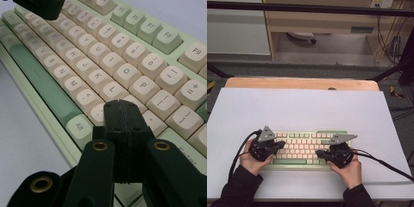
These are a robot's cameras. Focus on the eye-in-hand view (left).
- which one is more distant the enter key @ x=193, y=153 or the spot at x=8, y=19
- The spot at x=8, y=19.
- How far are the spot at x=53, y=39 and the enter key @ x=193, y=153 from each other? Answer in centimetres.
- 16 centimetres.
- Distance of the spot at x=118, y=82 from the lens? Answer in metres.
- 0.15 metres.
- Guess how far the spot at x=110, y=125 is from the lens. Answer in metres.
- 0.08 metres.
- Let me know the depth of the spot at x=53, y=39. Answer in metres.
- 0.19 metres.
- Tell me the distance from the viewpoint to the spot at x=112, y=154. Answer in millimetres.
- 65 millimetres.
